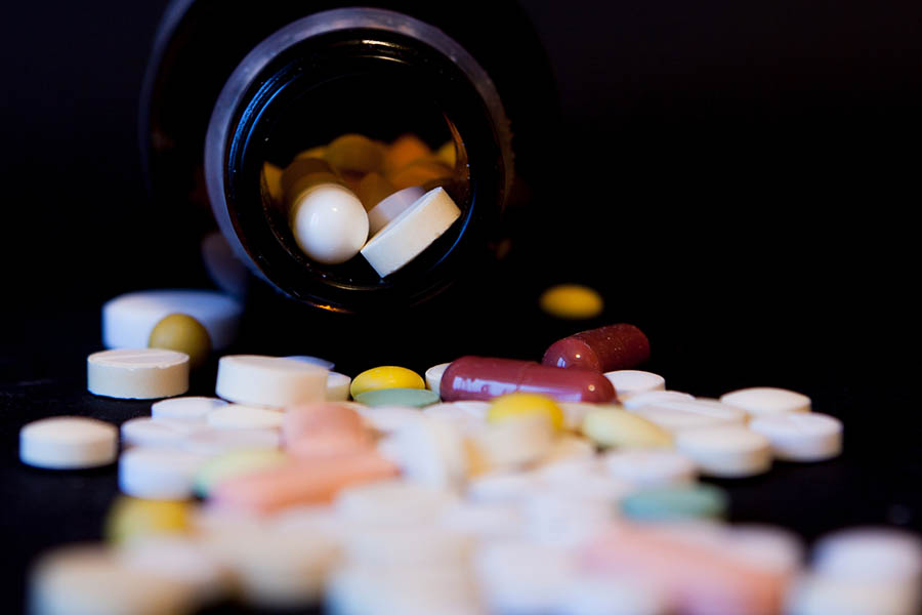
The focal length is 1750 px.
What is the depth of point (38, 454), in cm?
17.1
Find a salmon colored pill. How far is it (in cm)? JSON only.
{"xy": [301, 483], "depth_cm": 15.8}
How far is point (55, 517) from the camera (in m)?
0.16
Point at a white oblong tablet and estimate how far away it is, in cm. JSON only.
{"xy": [163, 303], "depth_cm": 22.2}
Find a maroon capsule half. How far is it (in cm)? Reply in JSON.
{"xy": [520, 381], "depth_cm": 18.5}
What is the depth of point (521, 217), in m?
0.21
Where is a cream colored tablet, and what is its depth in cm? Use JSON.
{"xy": [269, 380], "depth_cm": 18.2}
